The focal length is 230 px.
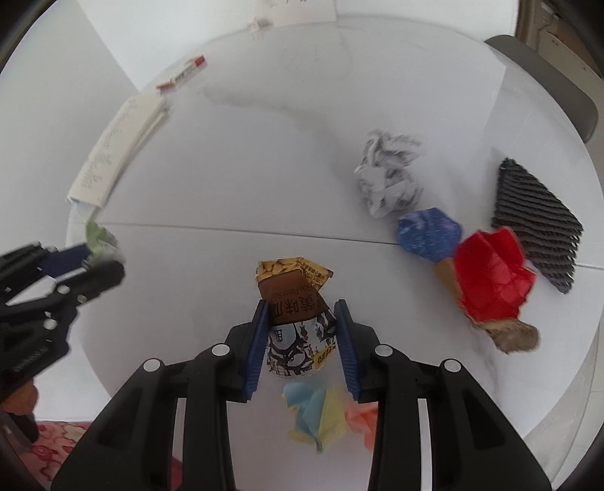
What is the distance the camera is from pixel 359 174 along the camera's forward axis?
156 millimetres

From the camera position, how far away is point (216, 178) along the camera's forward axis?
0.24 meters

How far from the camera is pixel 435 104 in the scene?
22.2 centimetres

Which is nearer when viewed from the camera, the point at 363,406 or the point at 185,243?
the point at 363,406

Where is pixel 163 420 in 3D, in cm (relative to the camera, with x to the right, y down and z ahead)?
(-4.3, 5.4, 4.9)

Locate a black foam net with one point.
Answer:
(535,222)

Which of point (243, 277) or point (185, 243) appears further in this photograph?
point (185, 243)

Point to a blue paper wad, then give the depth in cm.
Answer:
[429, 233], 13.8 cm

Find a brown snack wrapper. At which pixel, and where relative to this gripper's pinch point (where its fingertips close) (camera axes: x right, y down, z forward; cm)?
(296, 313), offset (-0.3, -0.6, -2.0)

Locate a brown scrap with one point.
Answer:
(515, 334)

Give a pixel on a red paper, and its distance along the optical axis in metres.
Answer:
(494, 275), 0.136 metres

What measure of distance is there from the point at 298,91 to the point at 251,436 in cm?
39.3

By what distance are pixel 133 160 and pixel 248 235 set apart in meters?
0.31

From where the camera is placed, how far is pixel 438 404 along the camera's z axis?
5.5 centimetres

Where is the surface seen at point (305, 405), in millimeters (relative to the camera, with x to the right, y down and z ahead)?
(2, 92, 115)

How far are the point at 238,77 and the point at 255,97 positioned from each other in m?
0.12

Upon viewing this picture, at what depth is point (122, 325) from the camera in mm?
197

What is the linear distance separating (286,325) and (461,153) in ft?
0.79

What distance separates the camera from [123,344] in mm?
188

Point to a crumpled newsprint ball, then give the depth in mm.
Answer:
[388, 174], 153 mm

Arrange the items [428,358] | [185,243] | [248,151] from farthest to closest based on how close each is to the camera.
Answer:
[248,151], [185,243], [428,358]

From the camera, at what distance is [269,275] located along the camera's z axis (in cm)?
12.3

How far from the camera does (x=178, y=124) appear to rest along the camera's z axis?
1.025 ft
